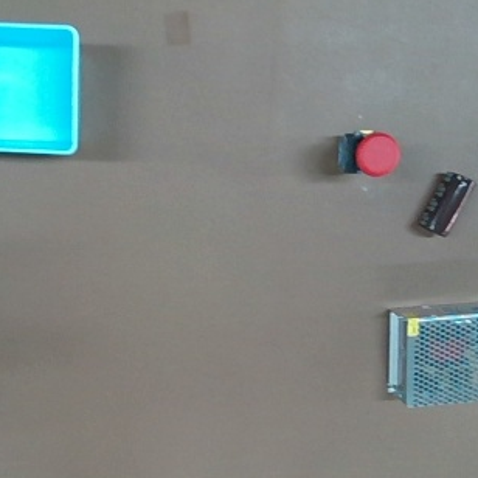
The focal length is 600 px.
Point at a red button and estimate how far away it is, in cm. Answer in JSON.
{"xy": [377, 154], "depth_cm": 53.0}
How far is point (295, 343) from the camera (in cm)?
65.0
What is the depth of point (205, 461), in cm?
68.0
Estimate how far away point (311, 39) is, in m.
0.581
